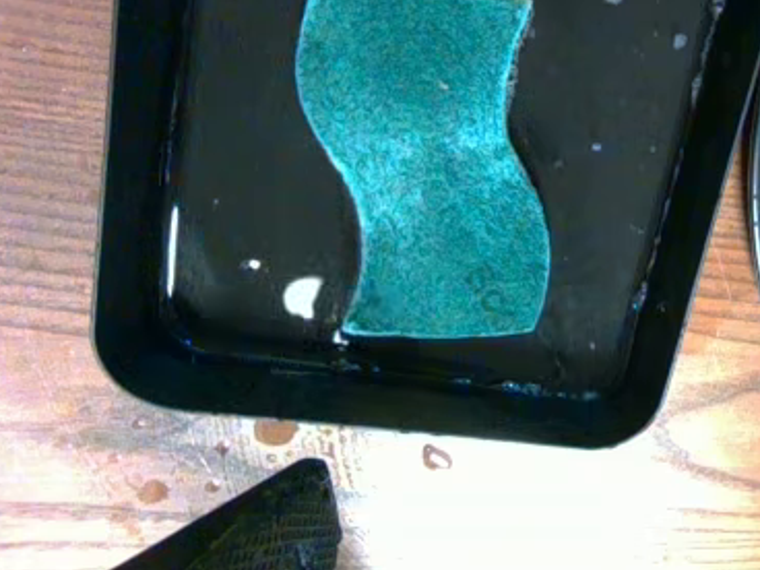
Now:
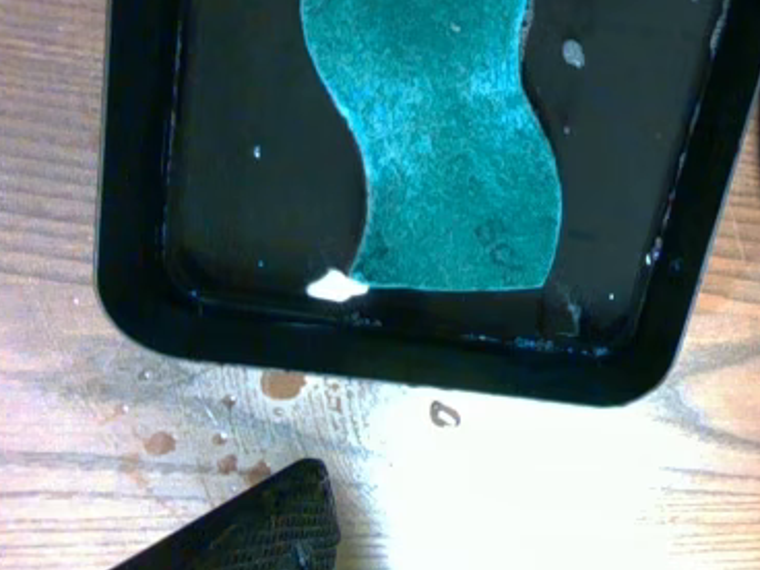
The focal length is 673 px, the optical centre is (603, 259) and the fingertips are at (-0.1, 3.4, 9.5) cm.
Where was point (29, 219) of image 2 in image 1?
[27, 273]
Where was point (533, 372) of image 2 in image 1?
[524, 415]
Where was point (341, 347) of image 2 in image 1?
[334, 394]
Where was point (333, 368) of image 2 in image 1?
[326, 414]
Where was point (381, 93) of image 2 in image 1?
[372, 149]
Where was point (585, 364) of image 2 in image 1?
[574, 407]
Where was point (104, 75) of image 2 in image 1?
[105, 133]
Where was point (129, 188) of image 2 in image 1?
[127, 242]
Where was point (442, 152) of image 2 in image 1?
[432, 204]
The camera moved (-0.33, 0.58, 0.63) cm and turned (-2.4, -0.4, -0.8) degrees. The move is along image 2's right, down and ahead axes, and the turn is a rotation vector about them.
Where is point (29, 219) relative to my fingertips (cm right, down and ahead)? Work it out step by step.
Match in image 1: (27, 273)
Lens distortion: small
With the camera's turn undone = (27, 273) rotated by (2.4, 0.4, 0.8) degrees = (35, 237)
Shift in y = 237 - 219 = 18 px
Pixels from centre = 237 - 259 = -22 px
Depth = (focal length * move down - pixels from centre * move ahead) / shift = (673 * 0.58 - (-22) * 0.63) / 18 = (390.34 - (-13.86)) / 18 = 404.2 / 18 = 22.5 cm
Right of the camera ~ -19.5 cm
Down from the camera ~ -1.3 cm
From the fingertips = (right, down, depth) - fingertips = (-19.5, -1.3, 22.5) - (-0.1, 3.4, 9.5) = (-19.4, -4.7, 13.0) cm
Is that point where the fingertips would close? no
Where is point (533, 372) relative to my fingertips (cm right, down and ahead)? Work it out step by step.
Match in image 1: (524, 415)
Lens distortion: small
With the camera's turn undone = (524, 415) rotated by (2.4, 0.4, 0.8) degrees = (527, 384)
Shift in y = 384 - 372 = 12 px
Pixels from centre = 384 - 259 = 125 px
Depth = (focal length * move down - pixels from centre * move ahead) / shift = (673 * 0.58 - 125 * 0.63) / 12 = (390.34 - 78.75) / 12 = 311.59 / 12 = 26.0 cm
Right of the camera = (x - centre x) * depth / focal length = (533 - 603) * 26.0 / 673 = -2.7 cm
Down from the camera = (y - centre y) * depth / focal length = (372 - 259) * 26.0 / 673 = 4.4 cm
From the fingertips = (right, down, depth) - fingertips = (-2.7, 4.4, 26.0) - (-0.1, 3.4, 9.5) = (-2.6, 1.0, 16.5) cm
Is that point where the fingertips would close? no
